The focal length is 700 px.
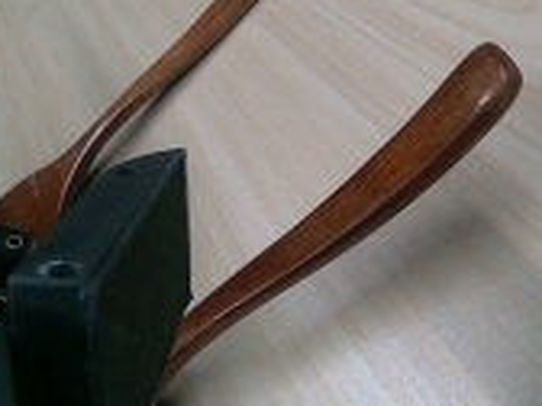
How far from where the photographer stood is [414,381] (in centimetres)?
14.8

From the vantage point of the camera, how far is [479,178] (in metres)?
0.157

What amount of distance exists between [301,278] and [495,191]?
0.155 feet

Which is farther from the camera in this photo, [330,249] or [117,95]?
[117,95]

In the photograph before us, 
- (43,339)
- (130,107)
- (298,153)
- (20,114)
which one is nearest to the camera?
(43,339)

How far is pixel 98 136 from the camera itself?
0.247m

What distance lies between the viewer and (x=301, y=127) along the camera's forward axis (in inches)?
7.88

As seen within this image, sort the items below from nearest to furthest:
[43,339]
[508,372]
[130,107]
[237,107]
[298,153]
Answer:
[43,339], [508,372], [298,153], [237,107], [130,107]

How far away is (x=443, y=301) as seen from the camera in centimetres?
15.1

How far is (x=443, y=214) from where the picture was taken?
15.9 centimetres

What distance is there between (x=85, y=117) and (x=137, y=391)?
209mm

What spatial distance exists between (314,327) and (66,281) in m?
0.107

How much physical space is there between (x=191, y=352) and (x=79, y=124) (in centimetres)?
13.5

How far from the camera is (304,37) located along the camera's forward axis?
0.215 m

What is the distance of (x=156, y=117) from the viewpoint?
0.811ft

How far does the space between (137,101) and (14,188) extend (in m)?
0.059

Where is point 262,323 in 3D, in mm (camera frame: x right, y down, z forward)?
(-2, 30, 180)

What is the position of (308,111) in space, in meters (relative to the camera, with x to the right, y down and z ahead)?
(0.011, -0.027, 0.201)

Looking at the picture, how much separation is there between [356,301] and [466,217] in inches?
1.27

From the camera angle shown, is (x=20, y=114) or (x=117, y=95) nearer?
(x=117, y=95)

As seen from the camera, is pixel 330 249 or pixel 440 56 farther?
pixel 440 56

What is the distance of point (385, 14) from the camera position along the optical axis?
7.74 inches

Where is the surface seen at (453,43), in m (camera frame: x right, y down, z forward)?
(0.048, -0.041, 0.177)
